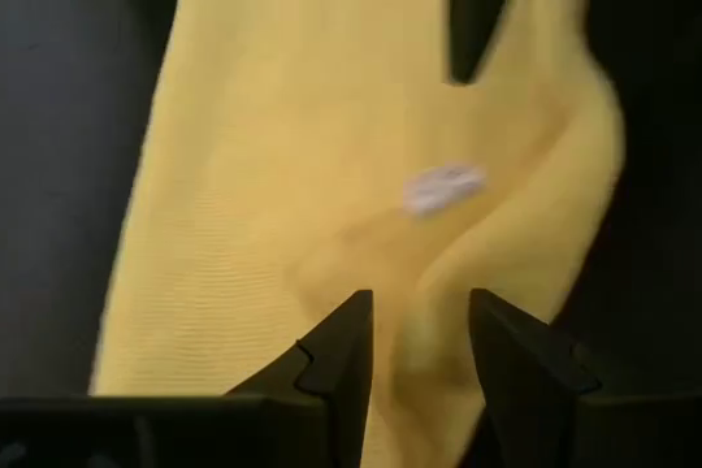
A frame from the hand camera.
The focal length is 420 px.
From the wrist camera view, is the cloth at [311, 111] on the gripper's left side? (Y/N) Y
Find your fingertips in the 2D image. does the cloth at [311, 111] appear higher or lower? The cloth at [311, 111] is higher in the 2D image.
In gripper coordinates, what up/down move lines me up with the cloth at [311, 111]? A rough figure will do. It's 5 cm up in the gripper's frame.
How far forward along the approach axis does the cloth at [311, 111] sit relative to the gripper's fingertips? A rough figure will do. 7 cm or so.
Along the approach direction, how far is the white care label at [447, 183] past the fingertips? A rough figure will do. That'd be 4 cm.
